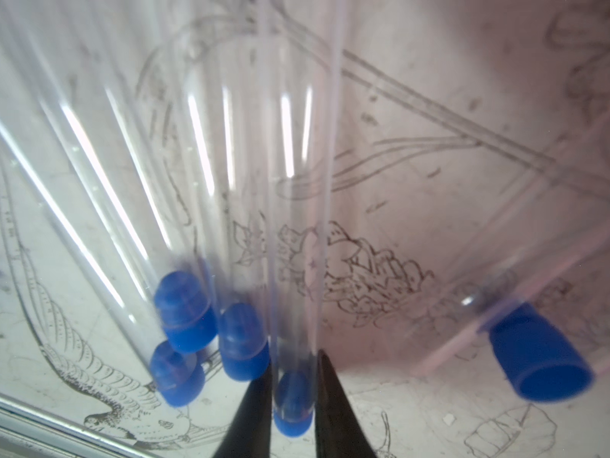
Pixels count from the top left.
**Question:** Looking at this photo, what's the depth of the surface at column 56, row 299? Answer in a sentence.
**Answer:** The surface at column 56, row 299 lies at roughly 90 mm from the camera.

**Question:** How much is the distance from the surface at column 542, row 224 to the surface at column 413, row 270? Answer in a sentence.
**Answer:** The distance of the surface at column 542, row 224 from the surface at column 413, row 270 is about 30 mm.

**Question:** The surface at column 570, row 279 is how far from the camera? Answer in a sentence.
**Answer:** From the viewpoint of this photo, the surface at column 570, row 279 is 70 mm away.

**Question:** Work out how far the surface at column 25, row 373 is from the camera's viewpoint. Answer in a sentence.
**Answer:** Seen from the camera, the surface at column 25, row 373 lies at a depth of 119 mm.

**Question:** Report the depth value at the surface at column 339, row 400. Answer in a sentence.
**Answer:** In this image, the depth of the surface at column 339, row 400 is roughly 73 mm.

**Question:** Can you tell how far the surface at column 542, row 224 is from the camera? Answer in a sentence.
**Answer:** In this image, the depth of the surface at column 542, row 224 is roughly 63 mm.

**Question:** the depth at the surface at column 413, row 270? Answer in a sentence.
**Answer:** The scene depth at the surface at column 413, row 270 is 72 mm.

